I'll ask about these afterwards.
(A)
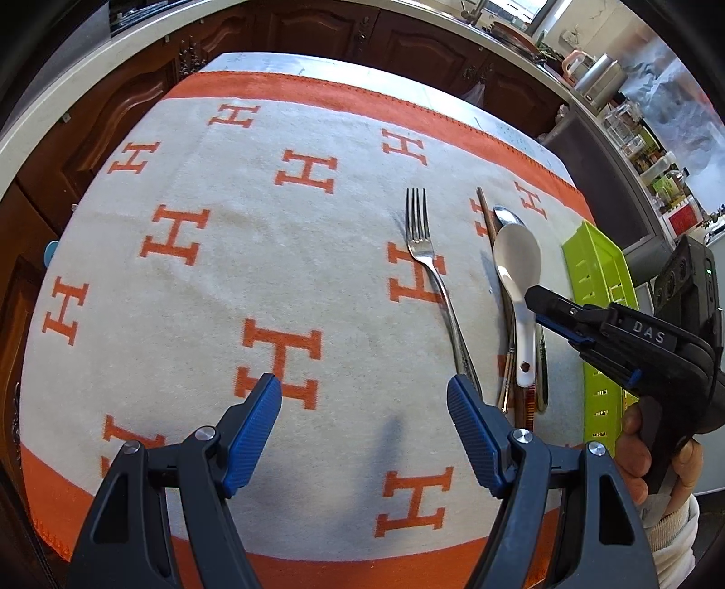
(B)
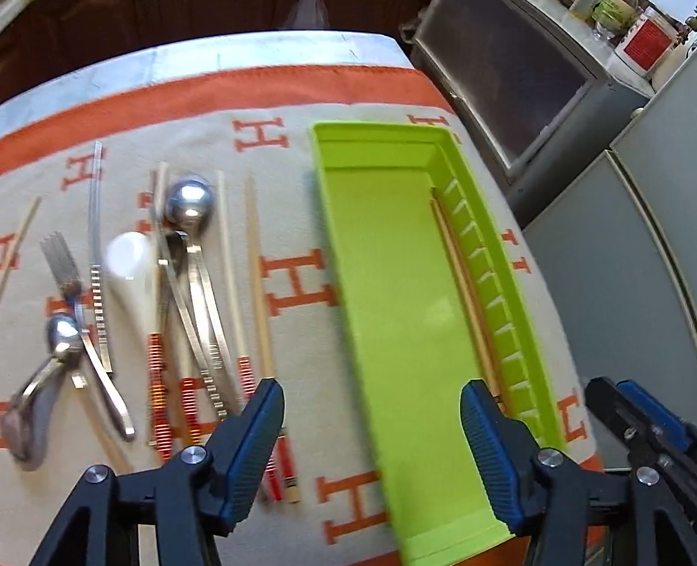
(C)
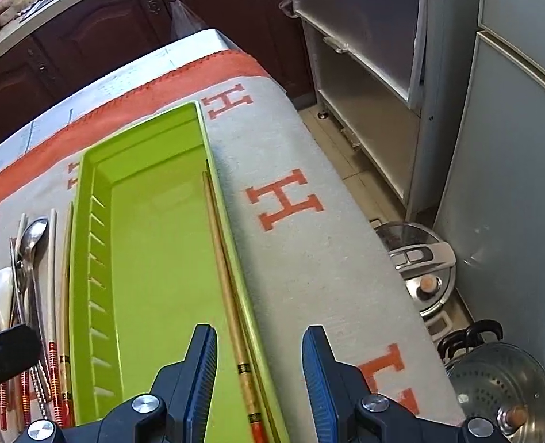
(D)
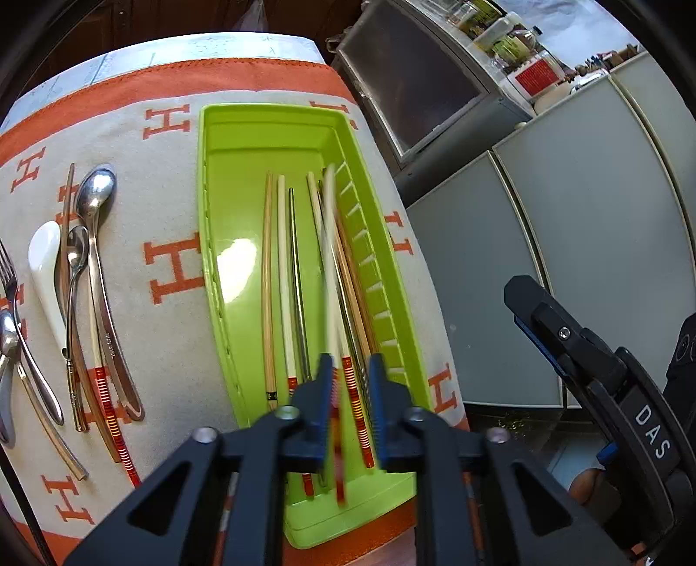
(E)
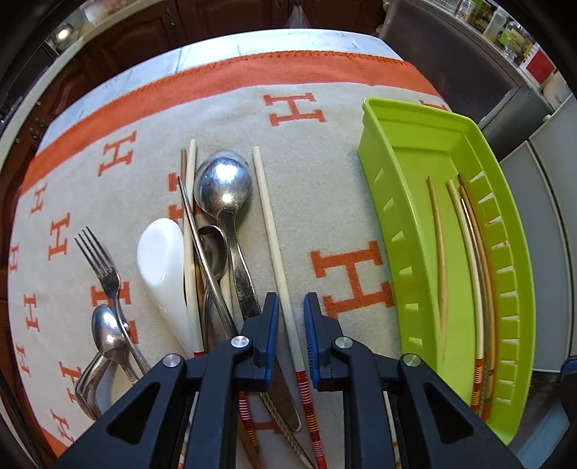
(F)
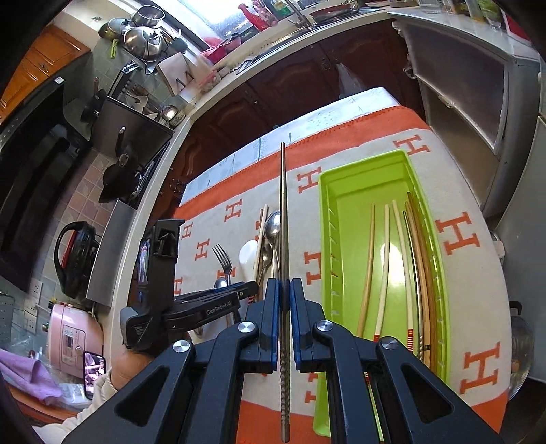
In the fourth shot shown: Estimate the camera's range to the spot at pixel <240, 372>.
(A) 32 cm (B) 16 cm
B
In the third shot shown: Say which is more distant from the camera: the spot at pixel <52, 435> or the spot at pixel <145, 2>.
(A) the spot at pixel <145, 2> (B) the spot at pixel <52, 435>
A
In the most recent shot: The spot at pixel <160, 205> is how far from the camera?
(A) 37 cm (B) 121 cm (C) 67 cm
C
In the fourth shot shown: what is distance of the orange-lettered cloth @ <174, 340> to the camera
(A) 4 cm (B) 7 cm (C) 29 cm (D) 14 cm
D
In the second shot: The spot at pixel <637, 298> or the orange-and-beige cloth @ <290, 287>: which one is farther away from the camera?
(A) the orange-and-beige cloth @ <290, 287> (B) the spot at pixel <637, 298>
B
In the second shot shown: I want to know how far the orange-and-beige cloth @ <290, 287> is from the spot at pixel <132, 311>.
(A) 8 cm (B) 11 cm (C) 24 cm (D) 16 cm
B
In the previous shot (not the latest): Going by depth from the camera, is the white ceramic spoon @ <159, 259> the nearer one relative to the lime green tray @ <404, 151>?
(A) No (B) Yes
B
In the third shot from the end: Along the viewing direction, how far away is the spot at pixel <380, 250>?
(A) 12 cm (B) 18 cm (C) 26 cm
B
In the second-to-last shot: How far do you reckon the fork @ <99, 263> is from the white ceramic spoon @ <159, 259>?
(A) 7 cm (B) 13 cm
A
